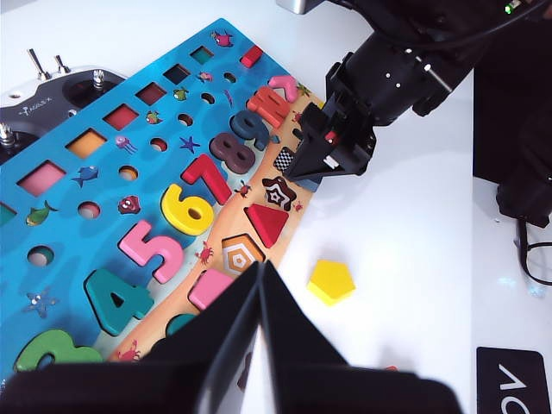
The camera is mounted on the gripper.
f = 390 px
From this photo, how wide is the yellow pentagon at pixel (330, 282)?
The yellow pentagon at pixel (330, 282): about 1.3 in.
